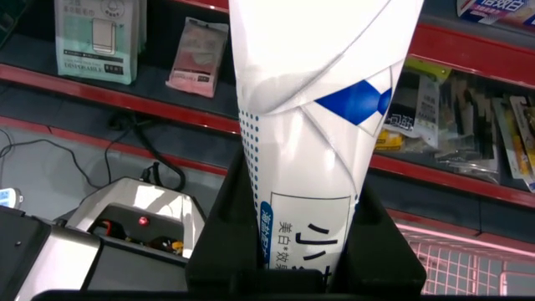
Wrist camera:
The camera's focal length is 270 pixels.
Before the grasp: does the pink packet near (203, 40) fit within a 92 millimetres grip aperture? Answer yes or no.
no
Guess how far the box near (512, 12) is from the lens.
286 millimetres
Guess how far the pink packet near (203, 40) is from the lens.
726 millimetres
